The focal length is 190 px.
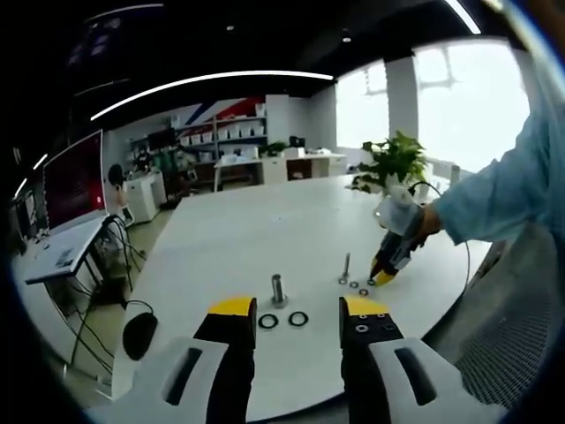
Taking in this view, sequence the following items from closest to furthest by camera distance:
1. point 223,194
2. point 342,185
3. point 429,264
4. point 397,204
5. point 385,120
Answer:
point 397,204
point 429,264
point 223,194
point 342,185
point 385,120

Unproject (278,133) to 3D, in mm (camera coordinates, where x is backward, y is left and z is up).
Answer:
(-5305, 500, 2470)

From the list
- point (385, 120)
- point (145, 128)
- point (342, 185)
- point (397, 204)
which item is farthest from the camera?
point (145, 128)

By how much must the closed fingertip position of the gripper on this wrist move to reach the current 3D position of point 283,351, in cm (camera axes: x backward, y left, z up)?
(-10.5, 1.4, -15.7)

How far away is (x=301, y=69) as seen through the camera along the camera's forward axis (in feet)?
11.84

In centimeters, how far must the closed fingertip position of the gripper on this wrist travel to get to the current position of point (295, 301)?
23.4

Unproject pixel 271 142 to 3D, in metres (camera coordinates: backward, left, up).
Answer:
(-5.302, 0.706, 2.174)

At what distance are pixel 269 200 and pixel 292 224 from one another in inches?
12.17

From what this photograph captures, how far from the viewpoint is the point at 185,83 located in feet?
11.27

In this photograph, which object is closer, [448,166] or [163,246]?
[163,246]

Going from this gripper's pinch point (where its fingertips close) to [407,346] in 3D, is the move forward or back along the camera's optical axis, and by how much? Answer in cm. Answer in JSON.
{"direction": "back", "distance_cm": 7.3}

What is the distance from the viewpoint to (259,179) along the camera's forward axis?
11.066 feet

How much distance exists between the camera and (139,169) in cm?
332.1

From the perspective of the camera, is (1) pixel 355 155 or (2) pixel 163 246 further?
(1) pixel 355 155

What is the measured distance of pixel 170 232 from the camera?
1.999 ft

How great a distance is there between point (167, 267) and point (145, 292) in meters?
0.11

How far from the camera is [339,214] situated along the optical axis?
71.9cm

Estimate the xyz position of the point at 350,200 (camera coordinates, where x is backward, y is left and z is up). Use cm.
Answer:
(-86.2, -26.2, 6.7)

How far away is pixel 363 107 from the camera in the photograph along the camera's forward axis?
10.534ft

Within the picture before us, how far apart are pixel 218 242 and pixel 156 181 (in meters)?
3.65

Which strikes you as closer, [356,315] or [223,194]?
[356,315]

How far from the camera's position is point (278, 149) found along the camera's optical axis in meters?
3.45

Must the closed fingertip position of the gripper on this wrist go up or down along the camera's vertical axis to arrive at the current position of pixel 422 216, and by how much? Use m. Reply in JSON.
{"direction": "up", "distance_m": 0.047}

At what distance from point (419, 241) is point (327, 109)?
5148 mm

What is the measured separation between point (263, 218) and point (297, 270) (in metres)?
0.34

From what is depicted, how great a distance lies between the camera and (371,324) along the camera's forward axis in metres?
0.08

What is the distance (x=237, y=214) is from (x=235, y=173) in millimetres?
4426
